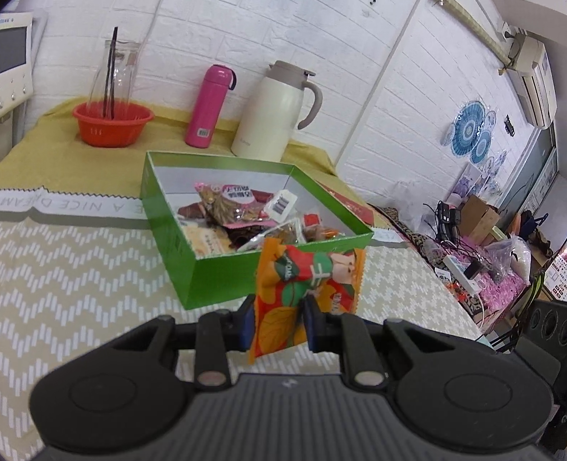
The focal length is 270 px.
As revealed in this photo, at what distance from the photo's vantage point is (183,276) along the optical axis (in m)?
0.226

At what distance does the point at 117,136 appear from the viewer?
0.412 meters

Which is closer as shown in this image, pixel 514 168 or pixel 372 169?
pixel 372 169

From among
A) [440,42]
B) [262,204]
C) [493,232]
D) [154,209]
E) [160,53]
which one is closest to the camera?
[154,209]

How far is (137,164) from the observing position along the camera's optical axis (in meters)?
0.416

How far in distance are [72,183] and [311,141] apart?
2.196 feet

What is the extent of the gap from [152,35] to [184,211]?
476 millimetres

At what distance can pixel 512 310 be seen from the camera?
1808 millimetres

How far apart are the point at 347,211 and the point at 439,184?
1072 mm

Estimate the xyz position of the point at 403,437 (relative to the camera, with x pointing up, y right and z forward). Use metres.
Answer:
(-0.041, 0.023, 0.037)

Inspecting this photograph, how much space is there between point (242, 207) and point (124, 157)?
0.291 m

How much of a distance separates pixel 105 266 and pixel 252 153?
0.465m

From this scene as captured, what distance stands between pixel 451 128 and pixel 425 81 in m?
0.333

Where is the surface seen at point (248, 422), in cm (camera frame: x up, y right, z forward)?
(-3.9, -0.7, 4.4)

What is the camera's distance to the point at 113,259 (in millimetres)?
243

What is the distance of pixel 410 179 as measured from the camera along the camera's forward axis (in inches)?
43.12

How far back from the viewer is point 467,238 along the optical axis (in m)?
1.247

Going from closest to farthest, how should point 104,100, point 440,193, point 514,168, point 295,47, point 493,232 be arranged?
point 104,100
point 295,47
point 440,193
point 493,232
point 514,168

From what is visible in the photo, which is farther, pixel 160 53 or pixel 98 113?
pixel 160 53

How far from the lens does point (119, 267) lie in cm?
23.9

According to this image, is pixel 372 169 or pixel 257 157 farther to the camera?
pixel 372 169

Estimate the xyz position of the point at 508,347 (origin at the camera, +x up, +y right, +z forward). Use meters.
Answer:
(-0.692, 1.326, 1.047)

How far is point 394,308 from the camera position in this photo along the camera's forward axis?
0.368 m
